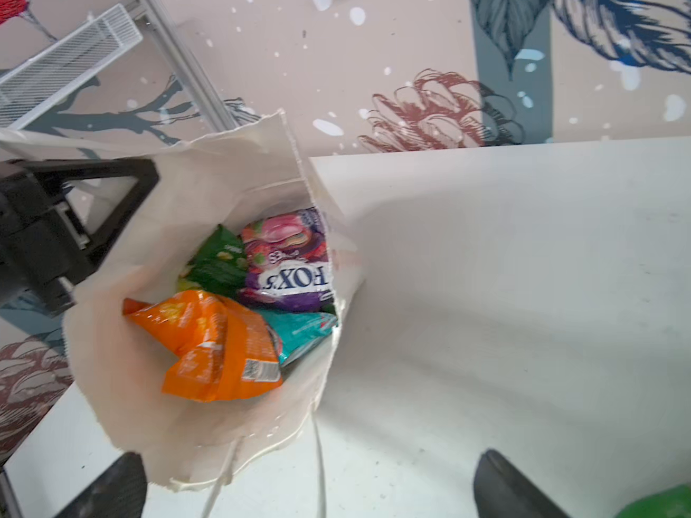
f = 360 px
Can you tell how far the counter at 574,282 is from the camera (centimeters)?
Close to 37.1cm.
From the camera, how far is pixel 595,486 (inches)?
The depth is 10.5in.
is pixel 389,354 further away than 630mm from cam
No.
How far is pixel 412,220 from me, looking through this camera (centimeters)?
The depth is 51.2cm.
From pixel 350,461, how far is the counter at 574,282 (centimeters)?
It's about 27.0cm.
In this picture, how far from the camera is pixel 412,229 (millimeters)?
I'd say 499mm.
